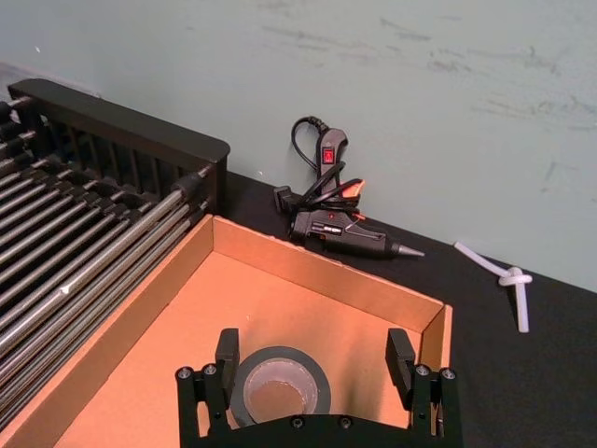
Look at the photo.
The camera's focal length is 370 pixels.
pixel x=334, y=109 z distance from camera: 334 millimetres
pixel x=515, y=418 vs pixel x=52, y=103 nearer: pixel x=515, y=418
est. distance pixel x=515, y=418 to pixel x=334, y=109: 279 millimetres
pixel x=226, y=119 or pixel x=463, y=59 in front: pixel x=463, y=59
